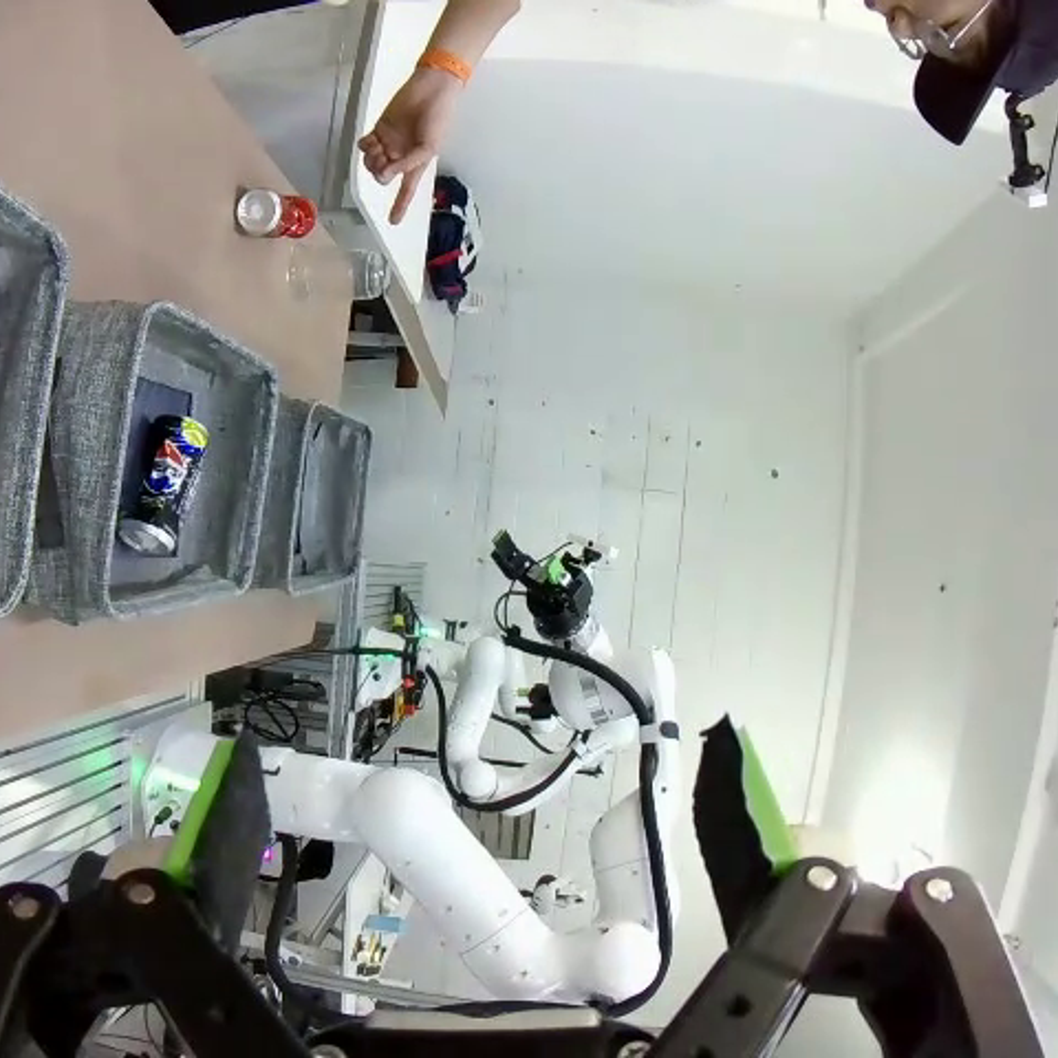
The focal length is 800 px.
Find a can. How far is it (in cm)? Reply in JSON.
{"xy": [150, 527], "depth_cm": 62.1}
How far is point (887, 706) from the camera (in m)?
2.754
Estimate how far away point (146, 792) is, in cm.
95.6
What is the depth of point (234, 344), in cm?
64.2
